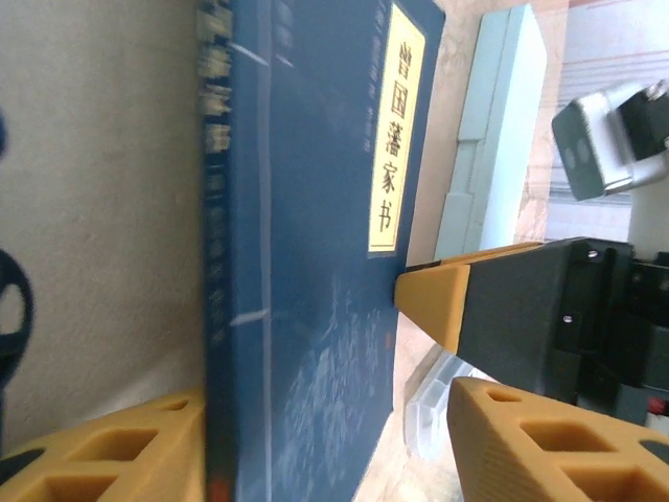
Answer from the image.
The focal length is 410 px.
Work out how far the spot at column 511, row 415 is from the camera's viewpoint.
7.1 centimeters or so.
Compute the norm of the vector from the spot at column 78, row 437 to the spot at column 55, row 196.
The distance is about 4.8 centimeters.
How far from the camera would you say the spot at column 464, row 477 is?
Its depth is about 8.5 centimeters.
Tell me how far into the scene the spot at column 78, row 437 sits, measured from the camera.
It's about 6.8 centimeters away.
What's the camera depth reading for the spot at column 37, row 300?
About 8.5 centimeters from the camera.
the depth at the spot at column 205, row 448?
That's 8.1 centimeters.
